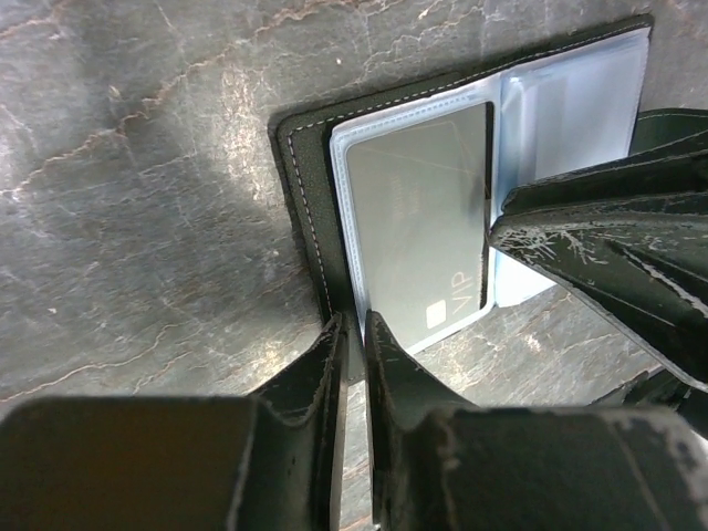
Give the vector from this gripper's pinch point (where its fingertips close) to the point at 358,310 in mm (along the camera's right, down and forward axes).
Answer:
(1, -5, 1)

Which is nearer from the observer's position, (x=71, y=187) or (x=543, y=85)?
(x=71, y=187)

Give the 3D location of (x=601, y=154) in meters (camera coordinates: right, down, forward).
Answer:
(0.099, -0.046, 0.176)

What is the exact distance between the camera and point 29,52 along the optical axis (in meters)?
0.084

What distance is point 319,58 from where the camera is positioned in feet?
0.368

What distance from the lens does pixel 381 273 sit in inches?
5.81

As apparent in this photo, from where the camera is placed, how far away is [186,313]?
125mm

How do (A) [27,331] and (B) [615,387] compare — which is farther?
(B) [615,387]

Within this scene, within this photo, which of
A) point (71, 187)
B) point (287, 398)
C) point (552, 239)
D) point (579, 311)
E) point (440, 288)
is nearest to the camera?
point (287, 398)

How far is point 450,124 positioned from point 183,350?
10.7 centimetres

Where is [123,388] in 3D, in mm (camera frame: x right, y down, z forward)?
(-69, 35, 124)

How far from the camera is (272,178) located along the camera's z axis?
120 millimetres

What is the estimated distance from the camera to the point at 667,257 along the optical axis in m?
0.123

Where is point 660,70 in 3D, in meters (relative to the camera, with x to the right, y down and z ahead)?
(0.132, -0.086, 0.189)

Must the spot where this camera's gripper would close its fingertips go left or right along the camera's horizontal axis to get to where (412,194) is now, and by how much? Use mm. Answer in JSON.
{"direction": "right", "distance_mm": 19}

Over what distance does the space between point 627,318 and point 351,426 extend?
11.4 centimetres

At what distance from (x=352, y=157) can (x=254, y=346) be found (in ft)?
0.224

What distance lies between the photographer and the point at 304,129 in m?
0.116

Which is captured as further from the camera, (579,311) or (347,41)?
(579,311)

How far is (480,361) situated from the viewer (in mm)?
216

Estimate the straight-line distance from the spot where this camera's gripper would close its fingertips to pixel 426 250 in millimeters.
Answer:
36

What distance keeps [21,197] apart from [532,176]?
6.11 inches

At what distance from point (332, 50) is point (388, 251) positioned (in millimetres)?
63

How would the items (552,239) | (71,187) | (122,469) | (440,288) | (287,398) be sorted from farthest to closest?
1. (440,288)
2. (552,239)
3. (71,187)
4. (287,398)
5. (122,469)

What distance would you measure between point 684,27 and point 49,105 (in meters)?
0.234

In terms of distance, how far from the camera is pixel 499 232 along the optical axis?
0.145 meters

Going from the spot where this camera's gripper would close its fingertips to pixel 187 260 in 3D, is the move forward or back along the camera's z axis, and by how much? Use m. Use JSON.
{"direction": "back", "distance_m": 0.031}
